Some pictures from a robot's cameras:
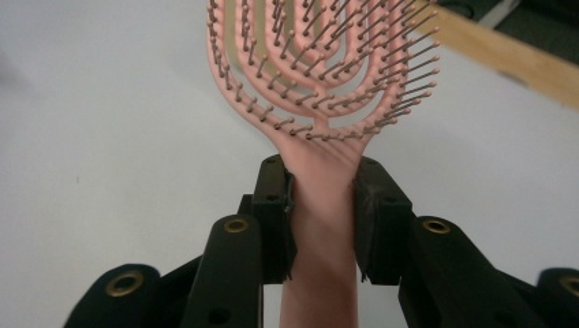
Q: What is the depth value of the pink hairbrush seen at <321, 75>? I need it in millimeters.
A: about 80 millimeters
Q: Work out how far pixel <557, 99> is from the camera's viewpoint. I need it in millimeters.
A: about 295 millimeters
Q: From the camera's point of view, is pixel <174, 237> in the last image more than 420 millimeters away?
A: no
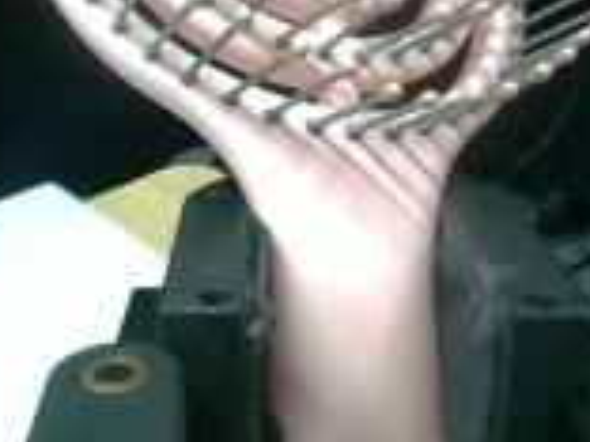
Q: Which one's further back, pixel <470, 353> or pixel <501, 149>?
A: pixel <501, 149>
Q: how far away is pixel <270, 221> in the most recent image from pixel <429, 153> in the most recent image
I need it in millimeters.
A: about 19 millimeters
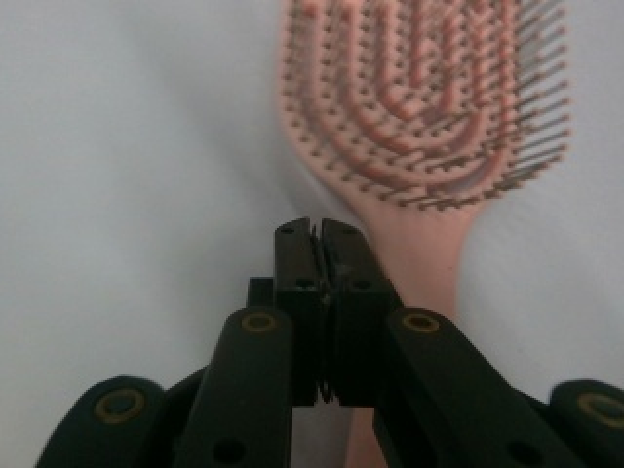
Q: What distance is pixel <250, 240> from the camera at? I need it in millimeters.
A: about 120 millimeters
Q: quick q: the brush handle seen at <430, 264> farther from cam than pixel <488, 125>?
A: no
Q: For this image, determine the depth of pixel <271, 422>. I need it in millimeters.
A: about 48 millimeters
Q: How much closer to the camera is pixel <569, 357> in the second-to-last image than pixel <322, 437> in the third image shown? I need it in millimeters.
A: 29 millimeters
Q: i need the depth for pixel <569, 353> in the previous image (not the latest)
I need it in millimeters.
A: about 75 millimeters
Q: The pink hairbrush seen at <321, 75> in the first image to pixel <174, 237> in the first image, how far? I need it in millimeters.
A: about 191 millimeters
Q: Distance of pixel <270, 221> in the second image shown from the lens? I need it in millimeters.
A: about 90 millimeters
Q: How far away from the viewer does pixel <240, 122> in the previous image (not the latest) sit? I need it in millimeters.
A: about 87 millimeters
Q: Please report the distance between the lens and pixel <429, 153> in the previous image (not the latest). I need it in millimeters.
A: about 90 millimeters
